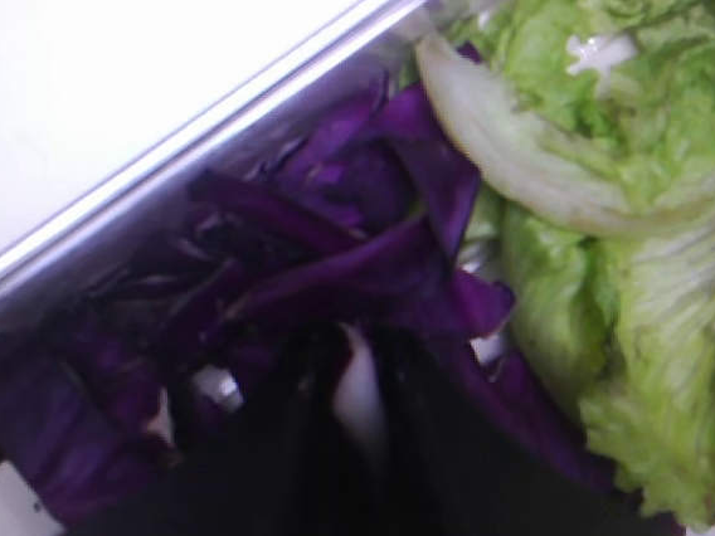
1. farther from camera: the spot at (310, 433) or the spot at (555, 27)?
A) the spot at (555, 27)
B) the spot at (310, 433)
A
2. What's the depth of the spot at (397, 281) in this frame?
A) 0.105 m
B) 0.208 m
A
3. From where this photo was taken, how far away is the cabbage @ (325, 263)?
A) 0.101 m
B) 0.027 m
C) 0.065 m
D) 0.042 m
A
4. Compute the depth of the spot at (672, 477) in camera coordinates.
A) 0.194 m
B) 0.119 m
B
5. Depth estimate for the spot at (57, 321), please.
A) 0.108 m
B) 0.177 m
C) 0.292 m
A
6. What is the distance between the cabbage @ (325, 263) and the spot at (57, 321), measured point to point?
A) 0.184 m
B) 0.048 m
C) 0.118 m
D) 0.076 m
B
